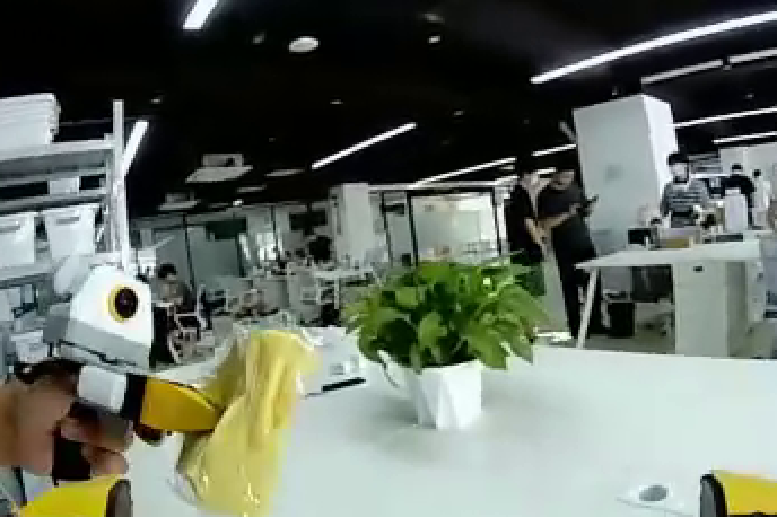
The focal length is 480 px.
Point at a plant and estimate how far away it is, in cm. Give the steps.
Pixel: (446, 312)
Endpoints: (348, 319), (540, 314)
Apparent size = √((540 - 348)² + (319 - 314)²) = 192 px
True size ≈ 36.0 cm
Depth = focal length × true size / apparent size = 480 × 36.0 / 192 = 90.0 cm
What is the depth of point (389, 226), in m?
6.237
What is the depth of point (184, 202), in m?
5.560
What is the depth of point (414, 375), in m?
0.864
